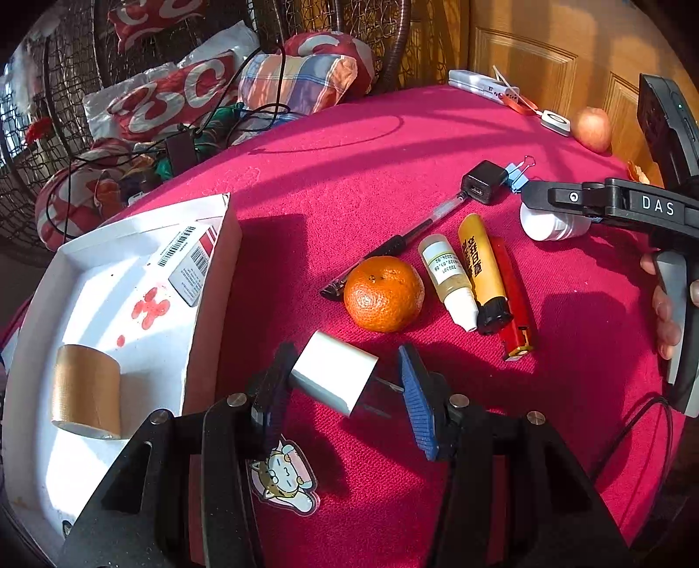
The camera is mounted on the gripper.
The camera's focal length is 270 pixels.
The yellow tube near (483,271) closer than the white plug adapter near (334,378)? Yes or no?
no
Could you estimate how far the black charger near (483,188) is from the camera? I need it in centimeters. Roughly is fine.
18
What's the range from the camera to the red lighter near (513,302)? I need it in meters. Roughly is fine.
0.12
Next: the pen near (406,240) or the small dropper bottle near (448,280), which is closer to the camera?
small dropper bottle
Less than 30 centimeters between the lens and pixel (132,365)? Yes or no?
yes
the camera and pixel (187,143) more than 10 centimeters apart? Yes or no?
yes
